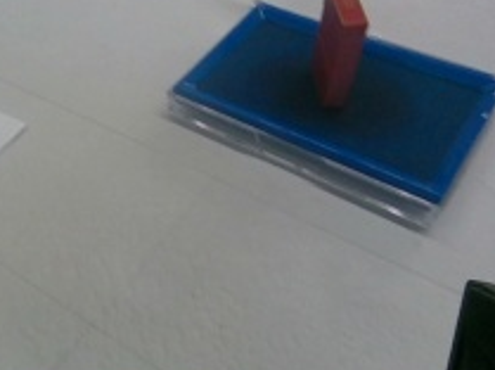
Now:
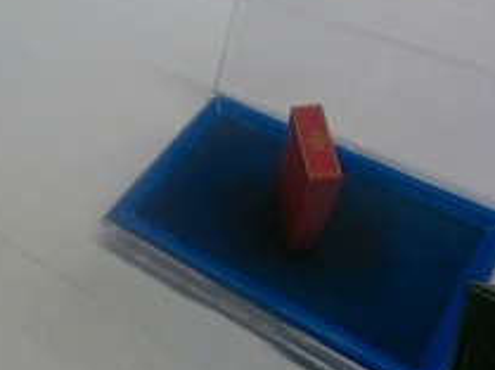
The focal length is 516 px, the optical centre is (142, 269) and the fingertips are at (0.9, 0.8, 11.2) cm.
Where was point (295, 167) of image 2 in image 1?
[330, 25]
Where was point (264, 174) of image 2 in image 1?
[300, 57]
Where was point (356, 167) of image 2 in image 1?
[376, 50]
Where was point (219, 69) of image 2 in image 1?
out of view
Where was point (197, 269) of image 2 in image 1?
[249, 122]
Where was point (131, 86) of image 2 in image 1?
[183, 6]
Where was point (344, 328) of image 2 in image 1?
[371, 157]
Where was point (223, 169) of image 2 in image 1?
[267, 55]
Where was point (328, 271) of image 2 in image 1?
[355, 120]
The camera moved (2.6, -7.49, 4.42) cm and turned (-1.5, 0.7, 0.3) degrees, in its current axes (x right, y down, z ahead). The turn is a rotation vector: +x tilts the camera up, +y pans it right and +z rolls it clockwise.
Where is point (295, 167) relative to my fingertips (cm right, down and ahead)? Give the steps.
Match in image 1: (330, 25)
Lens distortion: small
Without the rotation = (330, 25) rotated by (1.5, -0.7, -0.3) degrees = (324, 8)
Shift in y = 8 - 167 = -159 px
Pixels from centre = 8 - 269 = -261 px
Depth = (focal length · move down - pixels from centre · move ahead) / shift = (516 · (-7.49) - (-261) · 4.42) / (-159) = (-3864.84 - (-1153.62)) / (-159) = -2711.22 / (-159) = 17.1 cm
Right of the camera = (x - centre x) · depth / focal length = (295 - 142) · 17.1 / 516 = 5.1 cm
Down from the camera = (y - centre y) · depth / focal length = (167 - 269) · 17.1 / 516 = -3.4 cm
Offset = (right, down, depth) - fingertips = (5.1, -3.4, 17.1) - (0.9, 0.8, 11.2) = (4.2, -4.2, 5.9) cm
Would the fingertips close on that exact spot? no
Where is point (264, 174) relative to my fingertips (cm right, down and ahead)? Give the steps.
Match in image 1: (300, 57)
Lens distortion: small
Without the rotation = (300, 57) rotated by (1.5, -0.7, -0.3) degrees = (294, 41)
Shift in y = 41 - 174 = -133 px
Pixels from centre = 41 - 269 = -228 px
Depth = (focal length · move down - pixels from centre · move ahead) / shift = (516 · (-7.49) - (-228) · 4.42) / (-133) = (-3864.84 - (-1007.76)) / (-133) = -2857.08 / (-133) = 21.5 cm
Right of the camera = (x - centre x) · depth / focal length = (264 - 142) · 21.5 / 516 = 5.1 cm
Down from the camera = (y - centre y) · depth / focal length = (174 - 269) · 21.5 / 516 = -4.0 cm
Offset = (right, down, depth) - fingertips = (5.1, -4.0, 21.5) - (0.9, 0.8, 11.2) = (4.2, -4.8, 10.3) cm
Would the fingertips close on that exact spot? no
